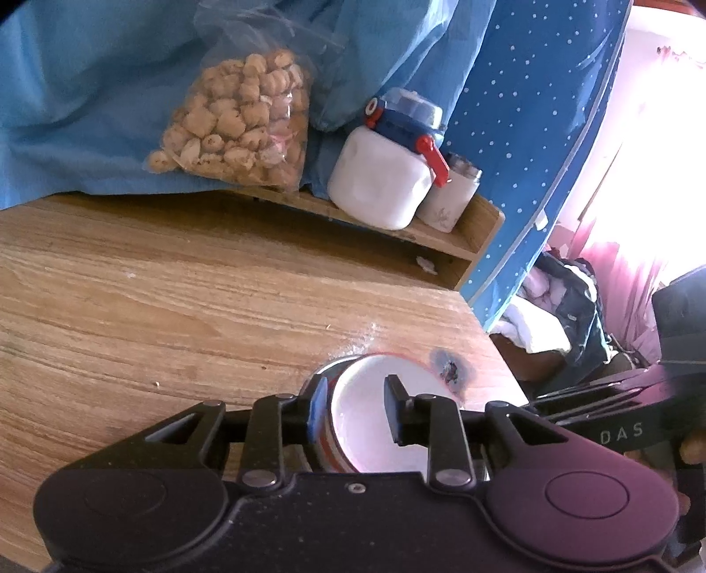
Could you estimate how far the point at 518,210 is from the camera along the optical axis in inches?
20.02

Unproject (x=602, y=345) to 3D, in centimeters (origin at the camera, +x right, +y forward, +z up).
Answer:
(123.8, 131.5, -21.1)

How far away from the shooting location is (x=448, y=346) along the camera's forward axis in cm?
36.7

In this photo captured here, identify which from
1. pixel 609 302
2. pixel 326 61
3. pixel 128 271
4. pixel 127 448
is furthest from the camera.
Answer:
pixel 609 302

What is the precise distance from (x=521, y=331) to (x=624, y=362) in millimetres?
1181

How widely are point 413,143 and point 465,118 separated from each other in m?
0.191

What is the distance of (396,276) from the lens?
45.0 centimetres

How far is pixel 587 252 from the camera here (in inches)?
88.05

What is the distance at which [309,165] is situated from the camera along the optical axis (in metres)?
0.367

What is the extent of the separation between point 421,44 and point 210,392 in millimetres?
404

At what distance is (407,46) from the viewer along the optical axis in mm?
255

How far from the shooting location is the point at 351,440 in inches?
5.83

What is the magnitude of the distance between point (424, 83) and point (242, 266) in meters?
0.312

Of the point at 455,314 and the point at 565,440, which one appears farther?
the point at 455,314

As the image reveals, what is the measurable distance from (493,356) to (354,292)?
19.3 centimetres

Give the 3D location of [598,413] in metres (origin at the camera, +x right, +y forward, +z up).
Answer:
(0.107, 0.112, -0.049)

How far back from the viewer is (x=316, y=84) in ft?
1.076

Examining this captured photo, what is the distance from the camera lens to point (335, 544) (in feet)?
0.138

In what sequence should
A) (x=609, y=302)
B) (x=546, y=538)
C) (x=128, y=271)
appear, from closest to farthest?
1. (x=546, y=538)
2. (x=128, y=271)
3. (x=609, y=302)

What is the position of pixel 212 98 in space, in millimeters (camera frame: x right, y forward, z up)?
(-138, 251, 199)

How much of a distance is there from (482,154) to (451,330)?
30.0 cm

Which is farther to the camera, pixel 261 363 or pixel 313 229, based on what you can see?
pixel 313 229

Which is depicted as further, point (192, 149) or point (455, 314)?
point (455, 314)
